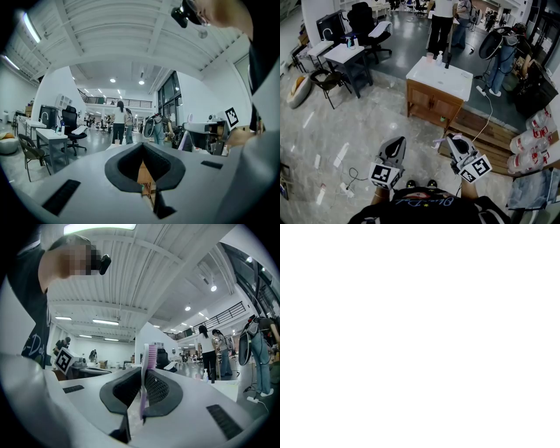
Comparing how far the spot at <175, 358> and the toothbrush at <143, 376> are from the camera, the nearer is the toothbrush at <143, 376>.
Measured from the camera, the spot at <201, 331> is 1.41 m away.
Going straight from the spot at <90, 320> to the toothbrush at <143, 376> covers 4.00 m.
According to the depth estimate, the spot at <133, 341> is 6.32 m from the camera.
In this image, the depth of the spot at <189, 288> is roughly 3.84 m.
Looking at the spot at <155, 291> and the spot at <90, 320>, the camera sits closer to the spot at <155, 291>.
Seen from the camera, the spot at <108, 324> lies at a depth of 3.69 m.
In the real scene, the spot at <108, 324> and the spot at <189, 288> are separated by 6.51 m, point to point.
